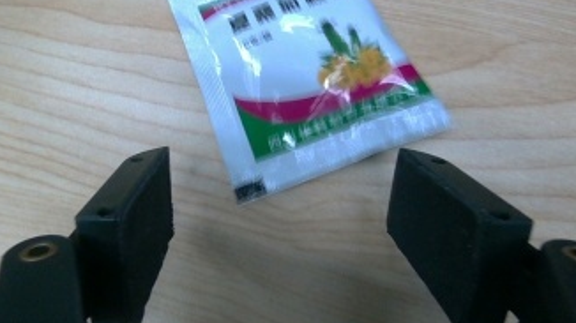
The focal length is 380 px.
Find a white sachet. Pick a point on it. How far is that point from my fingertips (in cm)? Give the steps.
Where the fingertips would meet: at (273, 188), depth ~ 11.2 cm
White sachet: at (306, 71), depth ~ 12.8 cm
Forward = object depth - fingertip depth = 12.8 - 11.2 = 1.6 cm
Right of the fingertips ~ 1.2 cm
Down from the fingertips ~ -3.8 cm
Total distance = sqrt(forward**2 + right**2 + down**2) = sqrt(1.6**2 + 1.2**2 + (-3.8)**2) = 4.3 cm
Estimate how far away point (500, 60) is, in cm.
12.8
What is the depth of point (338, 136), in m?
0.120
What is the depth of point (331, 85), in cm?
12.5
